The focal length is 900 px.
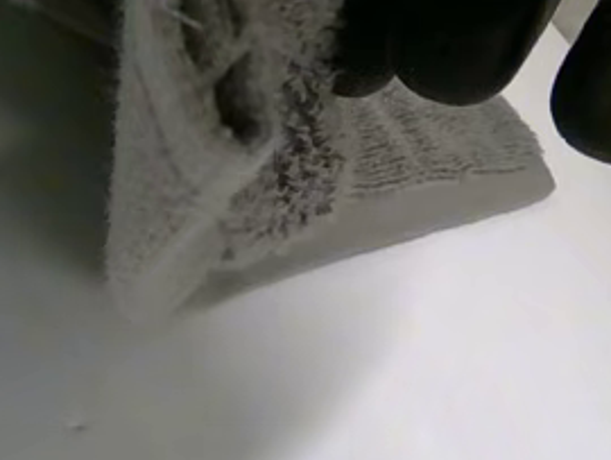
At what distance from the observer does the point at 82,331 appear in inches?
6.88

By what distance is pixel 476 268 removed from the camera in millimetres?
303

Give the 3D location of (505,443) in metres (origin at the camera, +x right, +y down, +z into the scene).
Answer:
(0.056, 0.060, 0.253)

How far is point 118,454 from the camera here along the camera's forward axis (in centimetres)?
16.7

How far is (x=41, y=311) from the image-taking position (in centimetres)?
17.1

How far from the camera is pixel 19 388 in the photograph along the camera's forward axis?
0.16 m

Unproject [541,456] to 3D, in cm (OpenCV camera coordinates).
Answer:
(6.9, 6.6, 26.3)

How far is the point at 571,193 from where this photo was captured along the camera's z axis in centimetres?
42.8

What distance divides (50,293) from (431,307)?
127 millimetres

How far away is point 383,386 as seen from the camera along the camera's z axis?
230 mm

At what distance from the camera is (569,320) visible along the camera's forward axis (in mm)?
330

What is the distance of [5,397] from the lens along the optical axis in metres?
0.16

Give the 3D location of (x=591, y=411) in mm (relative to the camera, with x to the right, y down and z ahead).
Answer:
(96, 61, 300)
